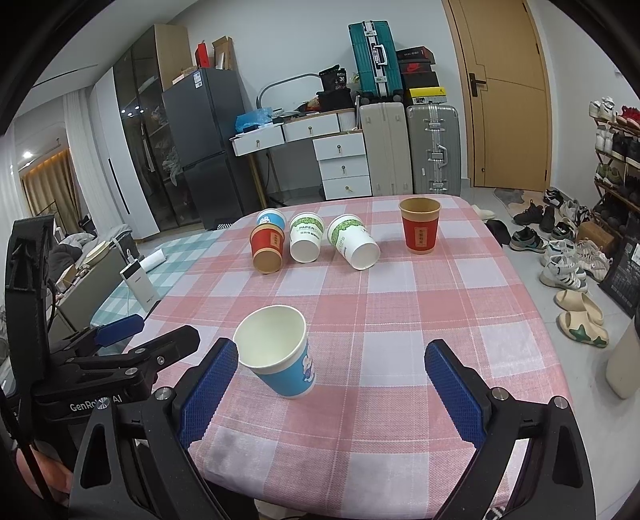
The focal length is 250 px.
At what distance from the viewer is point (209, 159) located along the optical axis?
1696 millimetres

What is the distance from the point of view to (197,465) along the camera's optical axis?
17.9 centimetres

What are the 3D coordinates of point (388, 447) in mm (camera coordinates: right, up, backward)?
(54, -159, -183)

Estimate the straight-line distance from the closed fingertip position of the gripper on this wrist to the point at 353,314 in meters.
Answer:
0.206

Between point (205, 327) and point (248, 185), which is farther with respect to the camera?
point (248, 185)

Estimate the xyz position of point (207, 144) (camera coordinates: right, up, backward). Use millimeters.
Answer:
(-1001, 1076, -1611)

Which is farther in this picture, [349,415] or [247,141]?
[247,141]

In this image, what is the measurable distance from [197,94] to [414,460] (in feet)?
7.484

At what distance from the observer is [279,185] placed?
226.9 cm

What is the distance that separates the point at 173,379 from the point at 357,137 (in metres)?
1.659

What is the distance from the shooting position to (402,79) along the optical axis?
1227mm

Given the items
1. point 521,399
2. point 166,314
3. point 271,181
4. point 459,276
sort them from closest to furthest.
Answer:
1. point 521,399
2. point 459,276
3. point 166,314
4. point 271,181

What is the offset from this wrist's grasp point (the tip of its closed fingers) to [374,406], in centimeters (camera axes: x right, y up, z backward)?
(4.4, -9.6, -9.2)

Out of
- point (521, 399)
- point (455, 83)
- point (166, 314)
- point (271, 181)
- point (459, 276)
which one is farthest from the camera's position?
point (271, 181)

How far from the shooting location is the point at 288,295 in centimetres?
39.3

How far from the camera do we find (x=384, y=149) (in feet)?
4.846

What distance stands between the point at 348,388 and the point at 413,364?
0.256ft

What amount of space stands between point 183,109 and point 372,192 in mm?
1745

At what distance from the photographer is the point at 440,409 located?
0.657 ft

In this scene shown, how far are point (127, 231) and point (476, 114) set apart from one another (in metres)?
2.906

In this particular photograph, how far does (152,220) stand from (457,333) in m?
3.129

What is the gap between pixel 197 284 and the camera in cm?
47.8

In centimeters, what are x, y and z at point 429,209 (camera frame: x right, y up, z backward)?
(17.6, 11.9, -40.4)

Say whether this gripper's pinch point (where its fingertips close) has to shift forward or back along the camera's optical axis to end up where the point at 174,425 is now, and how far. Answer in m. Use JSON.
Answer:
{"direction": "back", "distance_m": 0.073}

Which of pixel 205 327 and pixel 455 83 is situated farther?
pixel 455 83

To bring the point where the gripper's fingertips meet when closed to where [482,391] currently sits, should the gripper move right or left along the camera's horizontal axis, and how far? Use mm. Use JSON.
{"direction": "right", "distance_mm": 52}

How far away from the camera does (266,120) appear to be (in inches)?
66.97
